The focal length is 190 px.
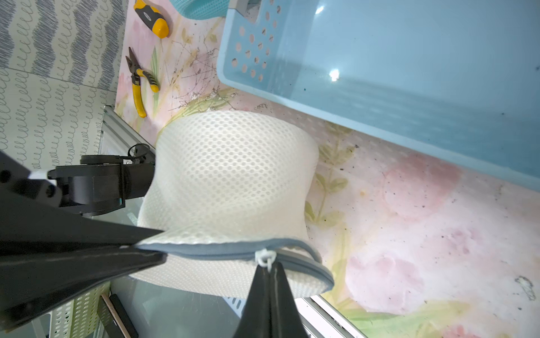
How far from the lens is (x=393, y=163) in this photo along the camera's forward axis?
19.5 cm

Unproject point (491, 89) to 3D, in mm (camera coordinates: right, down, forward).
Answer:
(184, -58, 155)

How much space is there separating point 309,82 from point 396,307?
0.253 meters

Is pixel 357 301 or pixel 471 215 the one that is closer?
pixel 471 215

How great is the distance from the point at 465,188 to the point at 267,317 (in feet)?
0.679

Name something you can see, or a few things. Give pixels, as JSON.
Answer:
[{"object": "white mesh laundry bag", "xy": [231, 175]}]

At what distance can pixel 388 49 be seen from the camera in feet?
0.622

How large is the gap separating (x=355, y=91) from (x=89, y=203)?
0.404 meters

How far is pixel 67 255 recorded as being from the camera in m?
0.079

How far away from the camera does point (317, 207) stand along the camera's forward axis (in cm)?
23.8

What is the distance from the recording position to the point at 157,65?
1.311ft

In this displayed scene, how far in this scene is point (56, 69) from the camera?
43.6 centimetres

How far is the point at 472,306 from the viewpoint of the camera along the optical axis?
0.559 ft

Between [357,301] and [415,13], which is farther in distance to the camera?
[357,301]

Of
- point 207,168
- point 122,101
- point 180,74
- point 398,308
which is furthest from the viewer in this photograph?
point 122,101

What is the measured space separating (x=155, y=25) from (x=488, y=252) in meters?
0.549

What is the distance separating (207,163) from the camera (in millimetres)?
123

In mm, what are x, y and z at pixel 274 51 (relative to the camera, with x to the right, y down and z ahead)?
(9, -137, 245)
